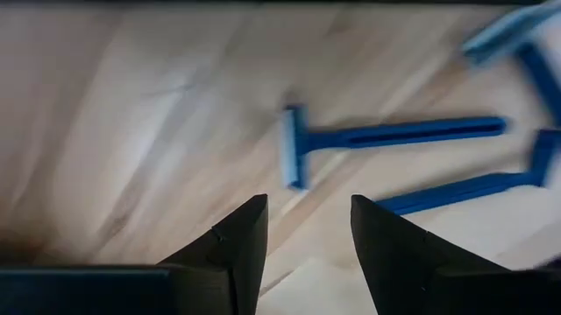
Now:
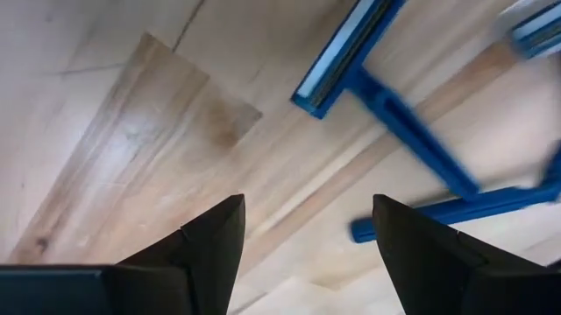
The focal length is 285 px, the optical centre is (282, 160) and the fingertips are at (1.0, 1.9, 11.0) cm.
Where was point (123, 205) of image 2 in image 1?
[179, 190]
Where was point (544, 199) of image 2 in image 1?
[529, 182]
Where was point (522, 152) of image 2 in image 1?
[501, 143]
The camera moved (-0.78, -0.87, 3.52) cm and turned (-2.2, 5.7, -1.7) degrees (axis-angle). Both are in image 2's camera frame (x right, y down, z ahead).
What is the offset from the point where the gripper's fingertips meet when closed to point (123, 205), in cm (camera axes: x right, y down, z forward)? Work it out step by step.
Match in image 1: (179, 190)
Lens distortion: small
Corrected for the turn = (179, 190) rotated by (2.2, -5.7, 1.7) degrees = (145, 176)
Parallax in y = 176 − 205 = -29 px
Pixels from centre = 176 − 160 = 16 px
Depth = (focal length × move down − pixels from centre × move ahead) ÷ parallax = (285 × (-0.87) − 16 × 3.52) ÷ (-29) = (-247.95 − 56.32) ÷ (-29) = -304.27 ÷ (-29) = 10.5 cm
Right of the camera = (x − centre x) × depth ÷ focal length = (123 − 282) × 10.5 ÷ 285 = -5.9 cm
Down from the camera = (y − centre y) × depth ÷ focal length = (205 − 160) × 10.5 ÷ 285 = 1.7 cm
From the fingertips = (right, down, depth) − fingertips = (-5.9, 1.7, 10.5) − (1.0, 1.9, 11.0) = (-6.9, -0.2, -0.5) cm
Between the fingers? no
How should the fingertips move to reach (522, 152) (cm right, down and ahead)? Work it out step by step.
Match in image 1: (501, 143)
Lens distortion: small
Corrected for the turn = (501, 143) rotated by (2.2, -5.7, 1.7) degrees = (460, 139)
Parallax in x = 460 − 522 = -62 px
Pixels from centre = 460 − 282 = 178 px
Depth = (focal length × move right − pixels from centre × move ahead) ÷ parallax = (285 × (-0.78) − 178 × 3.52) ÷ (-62) = (-222.3 − 626.56) ÷ (-62) = -848.86 ÷ (-62) = 13.7 cm
Right of the camera ≈ 11.7 cm
Down from the camera ≈ -0.4 cm
From the fingertips = (right, down, depth) − fingertips = (11.7, -0.4, 13.7) − (1.0, 1.9, 11.0) = (10.7, -2.3, 2.7) cm
Between the fingers? no
